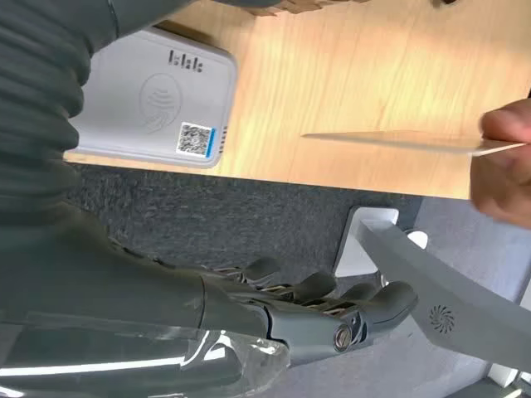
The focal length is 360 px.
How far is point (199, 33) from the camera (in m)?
0.258
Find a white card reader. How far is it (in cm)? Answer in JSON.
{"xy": [155, 95], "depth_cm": 23.0}
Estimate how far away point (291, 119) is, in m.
0.324
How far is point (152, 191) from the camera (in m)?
0.981
